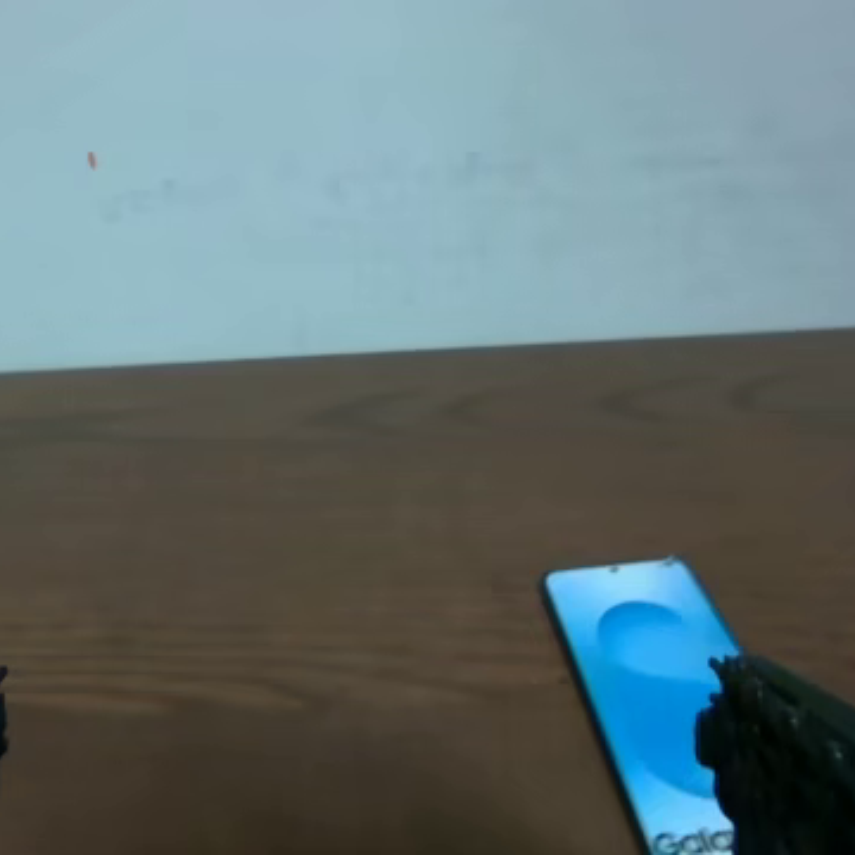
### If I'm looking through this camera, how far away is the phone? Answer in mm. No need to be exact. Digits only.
348

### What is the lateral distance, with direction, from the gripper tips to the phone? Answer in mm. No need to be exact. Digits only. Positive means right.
+134

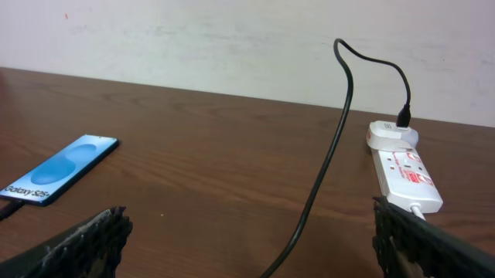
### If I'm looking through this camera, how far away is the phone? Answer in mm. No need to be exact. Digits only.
339

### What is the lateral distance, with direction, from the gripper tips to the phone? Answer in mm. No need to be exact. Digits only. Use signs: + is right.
-274

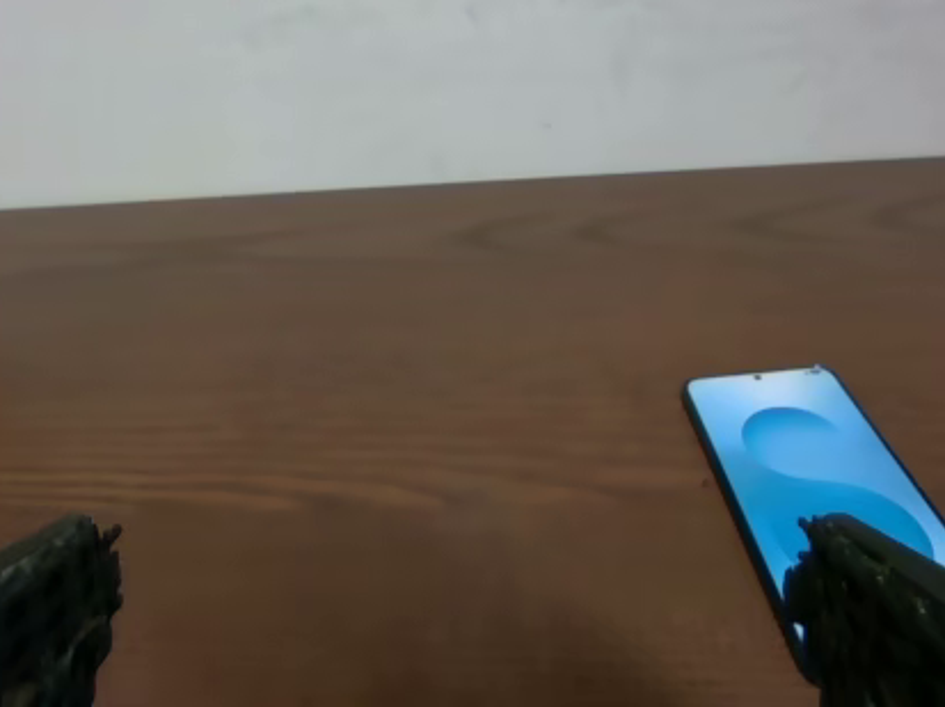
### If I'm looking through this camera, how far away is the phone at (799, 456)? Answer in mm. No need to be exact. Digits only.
314

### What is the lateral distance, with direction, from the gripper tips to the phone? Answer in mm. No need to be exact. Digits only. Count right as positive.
+150

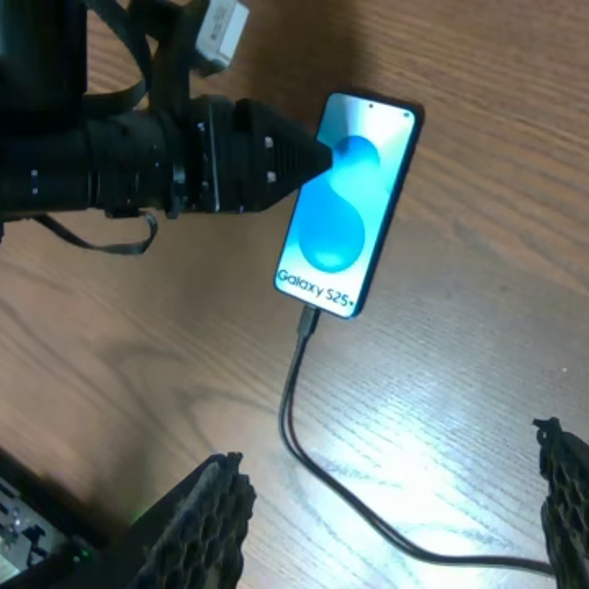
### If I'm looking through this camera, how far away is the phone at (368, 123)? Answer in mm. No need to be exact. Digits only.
376

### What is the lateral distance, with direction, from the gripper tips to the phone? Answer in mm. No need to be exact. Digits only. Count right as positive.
-5

